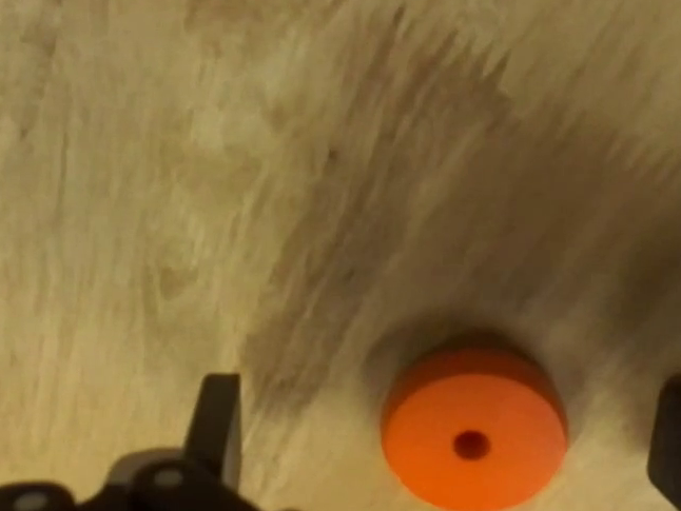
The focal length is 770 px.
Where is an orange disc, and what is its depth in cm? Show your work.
Location: (444, 452)
Opposite edges: (387, 463), (557, 396)
Size in pixels = √((557 − 387)² + (463 − 396)²) = 183 px
Actual size ≈ 3.6 cm
Depth = focal length × actual size ÷ size in pixels = 770 × 3.6 ÷ 183 = 15.1 cm
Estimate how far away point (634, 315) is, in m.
0.15
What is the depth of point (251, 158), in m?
0.14
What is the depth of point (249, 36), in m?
0.13
